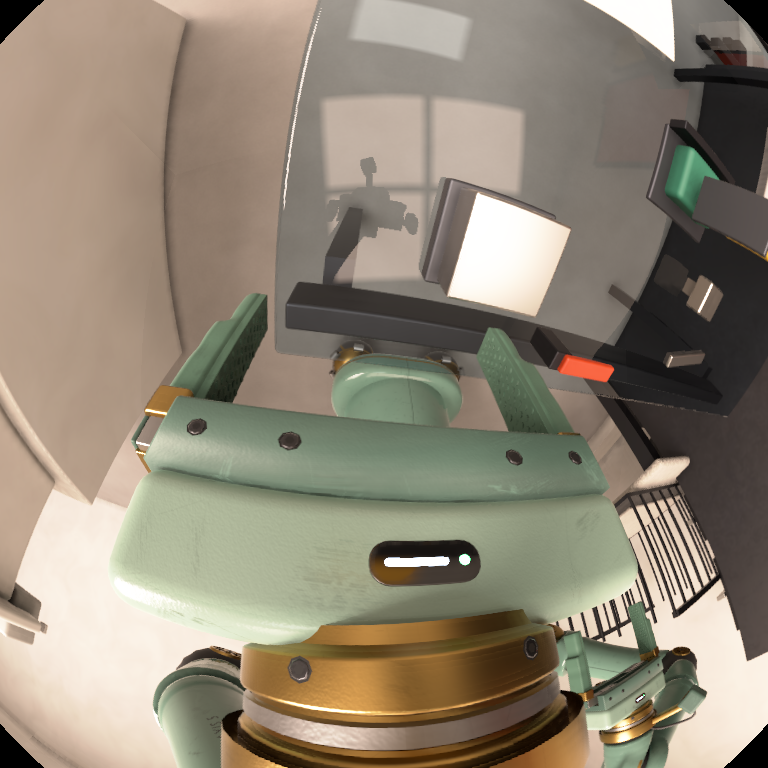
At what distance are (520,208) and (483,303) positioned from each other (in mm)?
85

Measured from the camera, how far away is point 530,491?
60 millimetres

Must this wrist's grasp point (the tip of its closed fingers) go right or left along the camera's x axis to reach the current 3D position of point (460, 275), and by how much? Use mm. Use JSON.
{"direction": "right", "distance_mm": 62}

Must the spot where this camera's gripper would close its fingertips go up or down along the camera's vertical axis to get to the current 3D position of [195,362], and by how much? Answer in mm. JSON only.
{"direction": "down", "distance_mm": 22}

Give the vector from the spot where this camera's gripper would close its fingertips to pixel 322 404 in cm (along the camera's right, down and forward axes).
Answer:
(-27.8, 12.2, 123.8)

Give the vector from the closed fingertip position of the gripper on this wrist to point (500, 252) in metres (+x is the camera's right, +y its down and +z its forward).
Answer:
(0.093, -0.073, 0.063)

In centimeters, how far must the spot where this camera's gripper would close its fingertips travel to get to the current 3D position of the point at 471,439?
9.4

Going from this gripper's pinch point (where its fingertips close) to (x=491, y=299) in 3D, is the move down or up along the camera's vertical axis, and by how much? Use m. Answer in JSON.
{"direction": "up", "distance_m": 0.041}

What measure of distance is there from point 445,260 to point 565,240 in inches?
4.16

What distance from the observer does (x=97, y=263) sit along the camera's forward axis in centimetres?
52.7

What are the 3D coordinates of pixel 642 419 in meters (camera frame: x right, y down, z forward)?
(1.139, 0.156, 1.022)

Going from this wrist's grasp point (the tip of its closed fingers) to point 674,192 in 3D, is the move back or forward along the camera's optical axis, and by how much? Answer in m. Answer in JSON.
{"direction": "forward", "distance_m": 0.037}

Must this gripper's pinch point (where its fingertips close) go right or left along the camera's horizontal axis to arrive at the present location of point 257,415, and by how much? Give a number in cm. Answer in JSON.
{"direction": "left", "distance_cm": 2.5}

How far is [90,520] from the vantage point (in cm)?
194.9

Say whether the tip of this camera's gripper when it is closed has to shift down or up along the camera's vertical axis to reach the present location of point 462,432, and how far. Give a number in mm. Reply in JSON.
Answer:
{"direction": "down", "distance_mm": 40}

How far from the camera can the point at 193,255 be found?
0.902 metres

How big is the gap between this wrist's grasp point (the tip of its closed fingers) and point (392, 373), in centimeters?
81.9

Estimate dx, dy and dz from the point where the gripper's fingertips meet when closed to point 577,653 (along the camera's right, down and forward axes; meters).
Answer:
(0.201, 0.305, 0.035)

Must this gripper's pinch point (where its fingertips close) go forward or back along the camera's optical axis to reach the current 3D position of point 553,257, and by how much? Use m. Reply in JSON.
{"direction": "forward", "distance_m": 0.064}

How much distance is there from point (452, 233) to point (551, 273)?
0.091 meters
